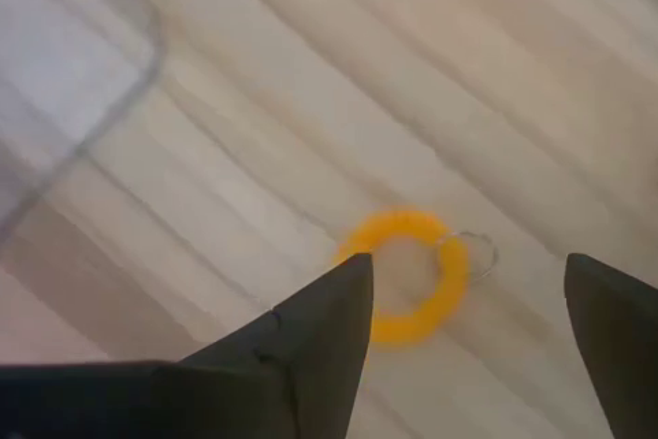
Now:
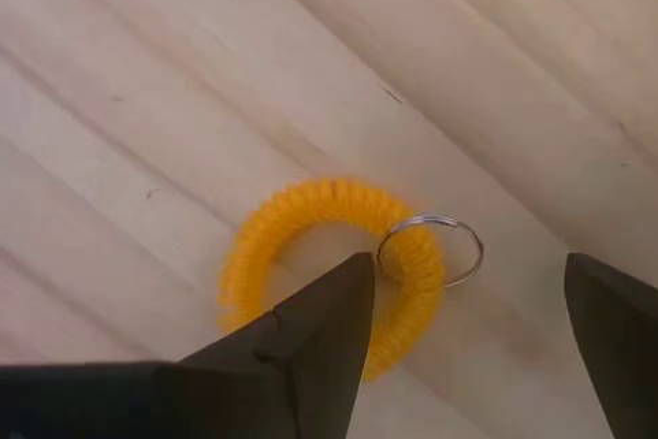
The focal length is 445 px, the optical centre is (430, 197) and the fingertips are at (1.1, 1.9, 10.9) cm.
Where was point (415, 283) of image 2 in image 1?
[454, 275]
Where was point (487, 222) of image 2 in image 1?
[500, 238]
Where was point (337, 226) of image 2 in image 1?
[403, 239]
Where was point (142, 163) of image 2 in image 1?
[283, 199]
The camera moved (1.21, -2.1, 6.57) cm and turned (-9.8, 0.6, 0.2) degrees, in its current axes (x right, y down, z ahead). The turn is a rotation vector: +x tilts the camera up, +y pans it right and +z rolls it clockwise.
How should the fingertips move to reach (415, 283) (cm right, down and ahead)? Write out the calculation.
Same point in image 1: (454, 275)
Lens distortion: small
With the camera's turn undone = (454, 275) rotated by (9.8, -0.6, -0.2) degrees = (449, 198)
Disparity in y = 198 - 283 = -85 px
Pixels from centre = 198 - 197 = 1 px
Depth = (focal length * move down - pixels from centre * move ahead) / disparity = (445 * (-2.1) - 1 * 6.57) / (-85) = (-934.5 - 6.57) / (-85) = -941.07 / (-85) = 11.1 cm
Right of the camera = (x - centre x) * depth / focal length = (415 - 430) * 11.1 / 445 = -0.4 cm
Down from the camera = (y - centre y) * depth / focal length = (283 - 197) * 11.1 / 445 = 2.1 cm
From the fingertips = (right, down, depth) - fingertips = (-0.4, 2.1, 11.1) - (1.1, 1.9, 10.9) = (-1.5, 0.2, 0.2) cm
Would the fingertips close on that exact spot? yes
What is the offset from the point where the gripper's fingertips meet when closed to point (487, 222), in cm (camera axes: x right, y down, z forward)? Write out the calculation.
Same point in image 1: (500, 238)
Lens distortion: small
With the camera's turn undone = (500, 238) rotated by (9.8, -0.6, -0.2) degrees = (495, 161)
Disparity in y = 161 - 222 = -61 px
Pixels from centre = 161 - 197 = -36 px
Depth = (focal length * move down - pixels from centre * move ahead) / disparity = (445 * (-2.1) - (-36) * 6.57) / (-61) = (-934.5 - (-236.52)) / (-61) = -697.98 / (-61) = 11.4 cm
Right of the camera = (x - centre x) * depth / focal length = (487 - 430) * 11.4 / 445 = 1.5 cm
Down from the camera = (y - centre y) * depth / focal length = (222 - 197) * 11.4 / 445 = 0.6 cm
From the fingertips = (right, down, depth) - fingertips = (1.5, 0.6, 11.4) - (1.1, 1.9, 10.9) = (0.4, -1.3, 0.5) cm
Would the fingertips close on that exact spot? maybe
